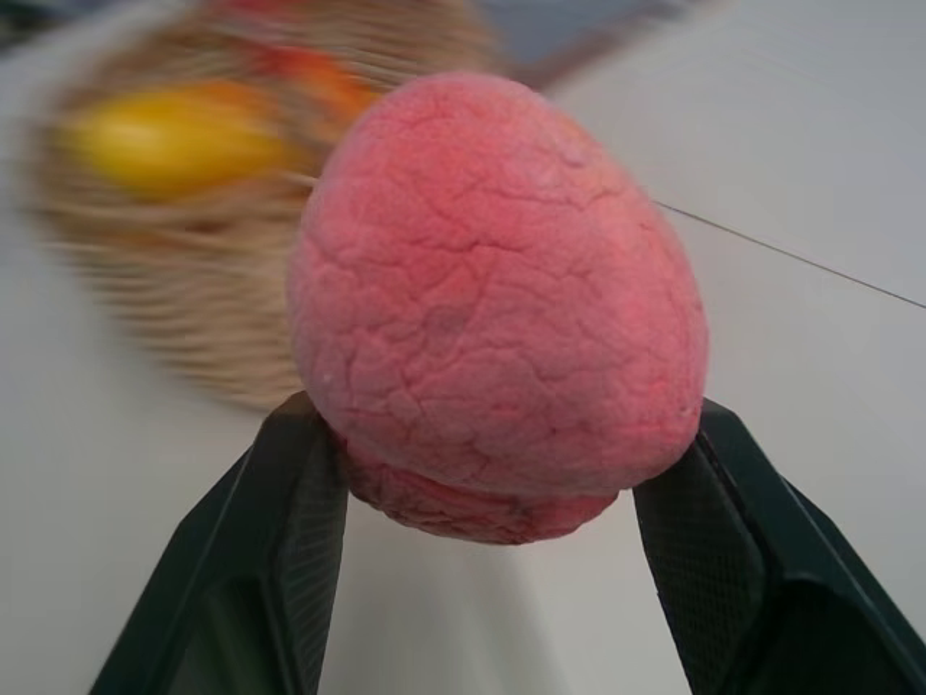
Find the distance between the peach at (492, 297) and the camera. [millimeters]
Depth: 61 mm.

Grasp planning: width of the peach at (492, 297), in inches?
Around 1.9 in, I'd say.

